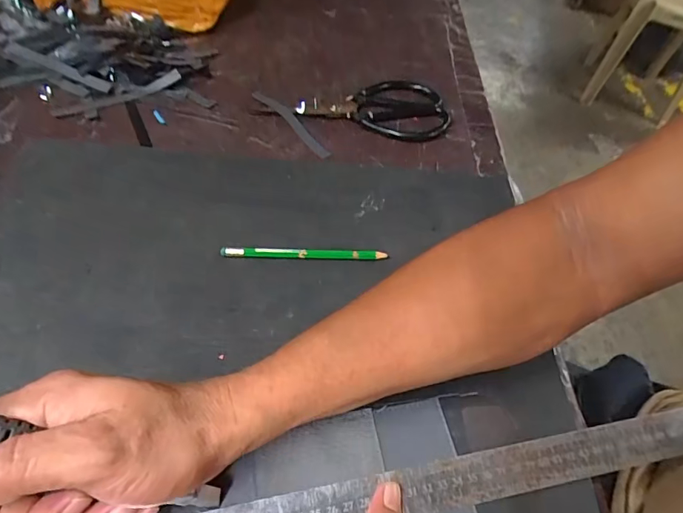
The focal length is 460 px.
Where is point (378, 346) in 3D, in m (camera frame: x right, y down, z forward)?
(0.021, 0.052, 0.262)

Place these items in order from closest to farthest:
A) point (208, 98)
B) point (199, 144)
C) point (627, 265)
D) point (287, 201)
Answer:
point (627, 265)
point (287, 201)
point (199, 144)
point (208, 98)

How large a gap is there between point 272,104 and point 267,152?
76 mm

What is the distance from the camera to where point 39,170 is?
16.64 inches

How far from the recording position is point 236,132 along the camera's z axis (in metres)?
0.503

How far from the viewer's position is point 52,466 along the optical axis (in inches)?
7.33

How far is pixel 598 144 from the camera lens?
6.456 feet

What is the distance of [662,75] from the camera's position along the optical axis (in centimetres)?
232.1

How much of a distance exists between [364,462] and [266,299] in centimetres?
14.1

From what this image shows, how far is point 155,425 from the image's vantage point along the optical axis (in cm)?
21.2

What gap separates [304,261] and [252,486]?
0.174 metres

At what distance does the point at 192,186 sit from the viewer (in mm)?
436

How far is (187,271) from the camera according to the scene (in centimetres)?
37.8

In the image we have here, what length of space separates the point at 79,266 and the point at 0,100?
0.830ft

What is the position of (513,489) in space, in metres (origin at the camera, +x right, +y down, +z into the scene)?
(0.107, 0.144, 0.283)

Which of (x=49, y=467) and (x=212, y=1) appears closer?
(x=49, y=467)

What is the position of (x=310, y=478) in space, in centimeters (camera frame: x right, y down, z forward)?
(-1.9, 13.9, 28.6)

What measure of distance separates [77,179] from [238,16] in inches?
14.90

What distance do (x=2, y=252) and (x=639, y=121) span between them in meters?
2.404

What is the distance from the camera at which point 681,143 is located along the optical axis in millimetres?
236

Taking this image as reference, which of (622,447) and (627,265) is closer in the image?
(627,265)

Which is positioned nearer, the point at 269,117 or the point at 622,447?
the point at 622,447

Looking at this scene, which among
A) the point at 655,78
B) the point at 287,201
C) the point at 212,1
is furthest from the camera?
the point at 655,78
